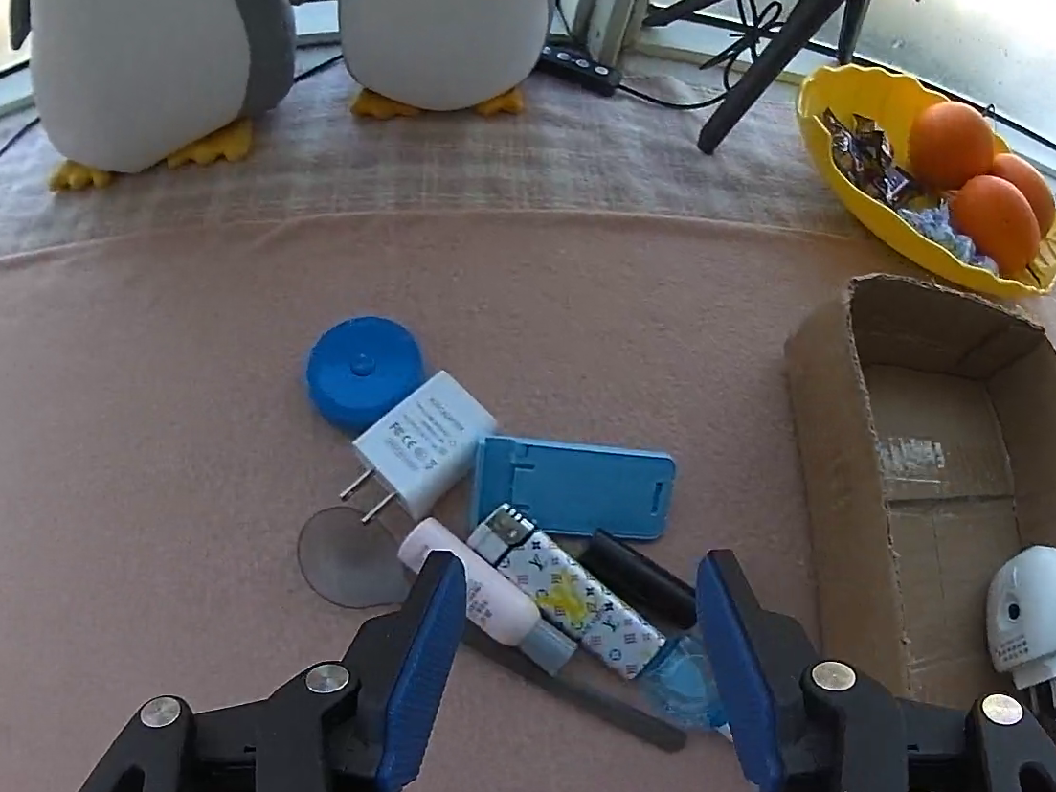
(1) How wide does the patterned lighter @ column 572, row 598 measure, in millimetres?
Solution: 23 mm
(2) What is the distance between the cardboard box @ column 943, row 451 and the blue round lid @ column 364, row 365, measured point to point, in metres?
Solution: 0.290 m
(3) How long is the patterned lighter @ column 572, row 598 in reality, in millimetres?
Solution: 81 mm
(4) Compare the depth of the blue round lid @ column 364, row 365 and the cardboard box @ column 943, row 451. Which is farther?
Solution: the cardboard box
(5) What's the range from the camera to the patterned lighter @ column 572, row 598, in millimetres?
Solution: 206 mm
